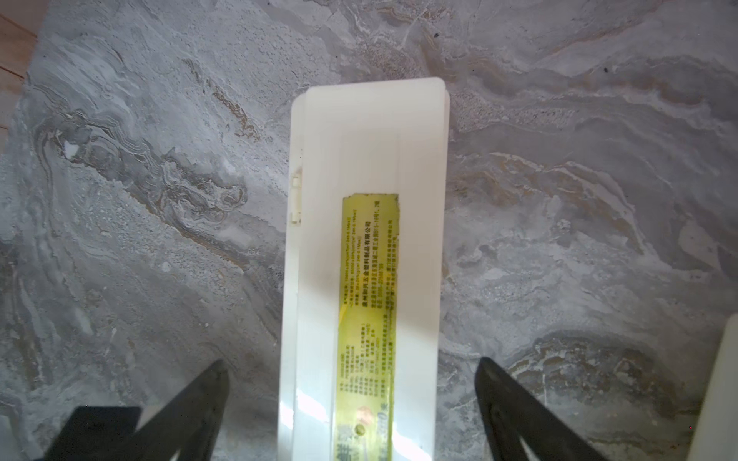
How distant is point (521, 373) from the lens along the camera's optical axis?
202 millimetres

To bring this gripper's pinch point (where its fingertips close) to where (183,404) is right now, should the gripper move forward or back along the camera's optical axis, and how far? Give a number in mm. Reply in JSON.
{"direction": "back", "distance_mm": 22}

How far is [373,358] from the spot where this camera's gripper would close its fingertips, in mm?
43

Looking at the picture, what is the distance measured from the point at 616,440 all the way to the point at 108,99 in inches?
21.79

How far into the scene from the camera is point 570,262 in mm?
201

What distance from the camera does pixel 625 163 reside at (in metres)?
0.198

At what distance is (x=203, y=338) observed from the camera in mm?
251

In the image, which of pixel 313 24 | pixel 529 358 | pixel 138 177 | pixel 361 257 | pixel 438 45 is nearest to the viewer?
pixel 361 257

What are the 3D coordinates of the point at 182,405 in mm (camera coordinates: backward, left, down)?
(-73, 49, 47)

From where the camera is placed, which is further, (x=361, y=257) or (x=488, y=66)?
(x=488, y=66)

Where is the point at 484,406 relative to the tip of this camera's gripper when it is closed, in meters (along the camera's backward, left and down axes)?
(0.003, -0.046, 0.009)

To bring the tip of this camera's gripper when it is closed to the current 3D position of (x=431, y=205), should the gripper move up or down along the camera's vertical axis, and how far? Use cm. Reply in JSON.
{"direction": "up", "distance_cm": 6.1}

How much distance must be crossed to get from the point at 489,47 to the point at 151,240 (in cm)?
36.5

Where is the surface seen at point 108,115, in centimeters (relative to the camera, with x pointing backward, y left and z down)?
(-28.7, 27.3, -11.6)

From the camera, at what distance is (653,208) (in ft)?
0.635

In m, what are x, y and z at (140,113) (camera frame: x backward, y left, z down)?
(-0.280, 0.233, -0.115)

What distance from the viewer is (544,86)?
212 millimetres

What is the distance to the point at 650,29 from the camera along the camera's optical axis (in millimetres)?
202

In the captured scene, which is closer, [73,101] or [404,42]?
[404,42]

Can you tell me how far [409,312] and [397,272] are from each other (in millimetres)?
19

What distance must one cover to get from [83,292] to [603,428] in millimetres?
490

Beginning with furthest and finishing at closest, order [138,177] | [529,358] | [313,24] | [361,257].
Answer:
[138,177]
[313,24]
[529,358]
[361,257]

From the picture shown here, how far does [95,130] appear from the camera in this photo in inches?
11.38

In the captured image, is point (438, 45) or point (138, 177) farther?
point (138, 177)

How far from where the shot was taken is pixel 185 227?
261 mm

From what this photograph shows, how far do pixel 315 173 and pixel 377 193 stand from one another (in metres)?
0.037
